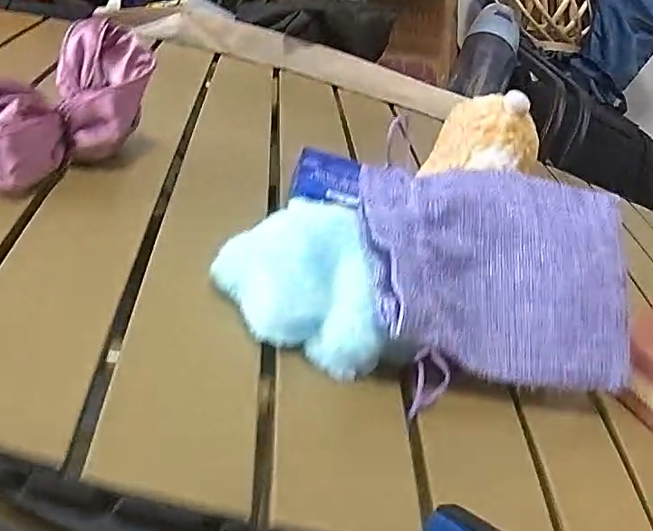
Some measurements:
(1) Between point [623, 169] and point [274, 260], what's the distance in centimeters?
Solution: Close to 82.5 centimeters.
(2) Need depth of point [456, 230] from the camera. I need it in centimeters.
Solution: 29.6 centimeters from the camera.
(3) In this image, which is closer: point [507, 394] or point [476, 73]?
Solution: Point [507, 394] is nearer.
